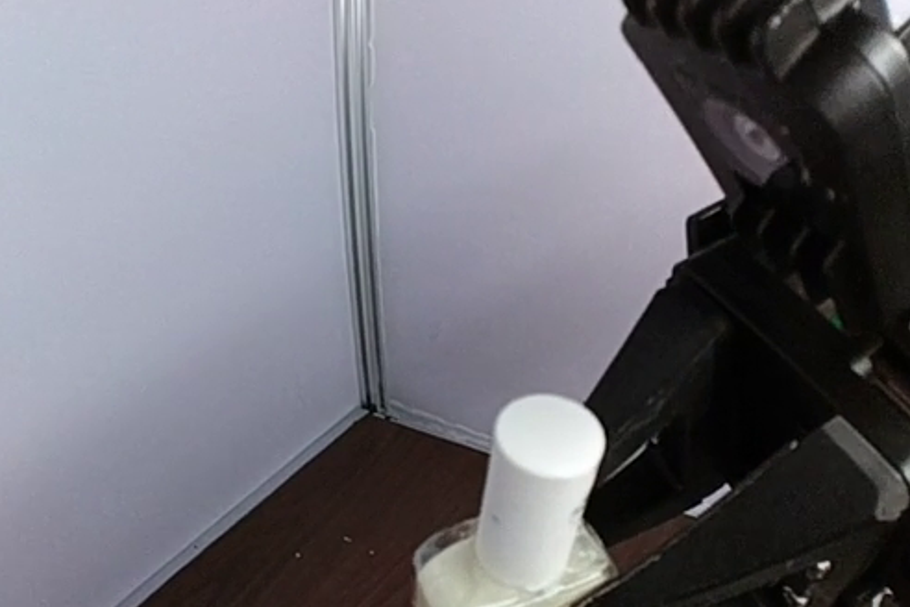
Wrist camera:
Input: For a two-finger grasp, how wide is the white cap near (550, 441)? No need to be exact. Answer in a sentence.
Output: It measures about 15 mm.
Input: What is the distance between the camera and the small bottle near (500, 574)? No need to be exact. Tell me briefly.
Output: Depth: 101 mm.
